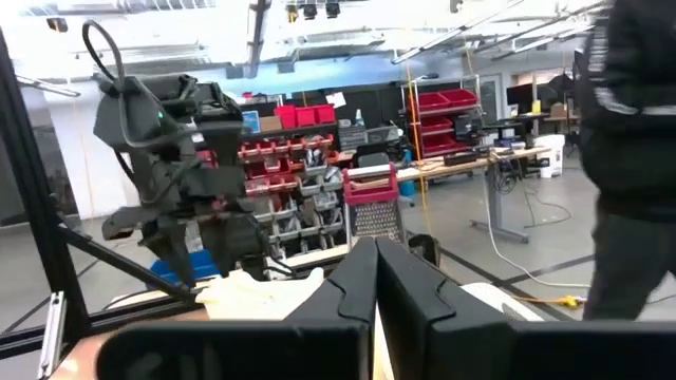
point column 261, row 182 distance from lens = 238.8 cm.
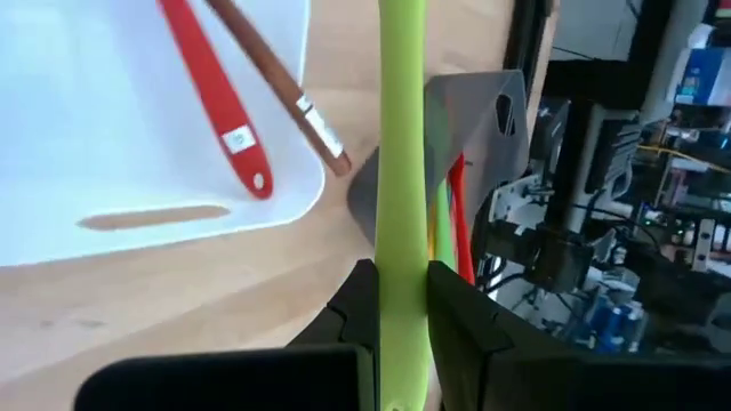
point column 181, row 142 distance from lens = 20.2 cm.
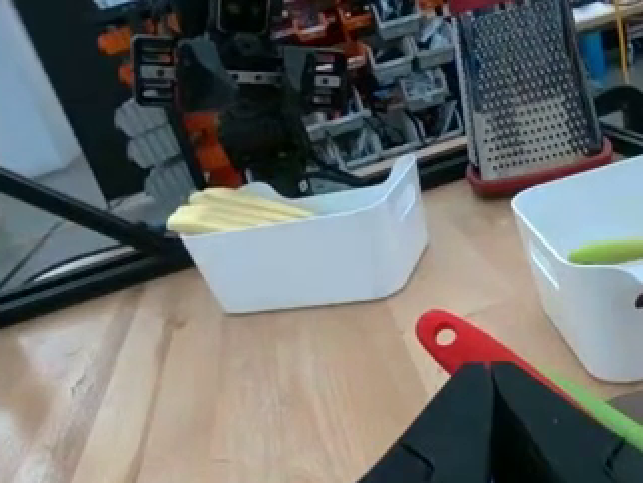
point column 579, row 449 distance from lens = 6.7 cm.
